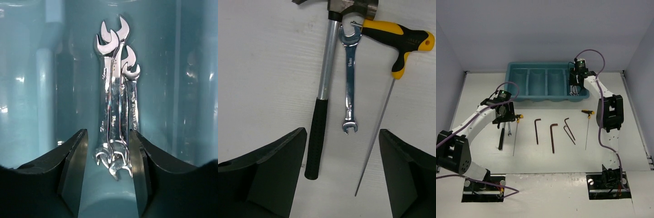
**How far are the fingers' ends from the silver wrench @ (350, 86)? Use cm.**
About 7.9 centimetres.

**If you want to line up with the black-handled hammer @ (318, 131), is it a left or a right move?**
Left.

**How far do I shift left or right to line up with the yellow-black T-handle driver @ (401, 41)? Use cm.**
Right 5.8 centimetres.

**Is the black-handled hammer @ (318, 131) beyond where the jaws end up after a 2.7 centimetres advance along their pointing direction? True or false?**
True.

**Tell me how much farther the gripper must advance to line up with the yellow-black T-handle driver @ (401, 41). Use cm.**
About 9.0 centimetres.

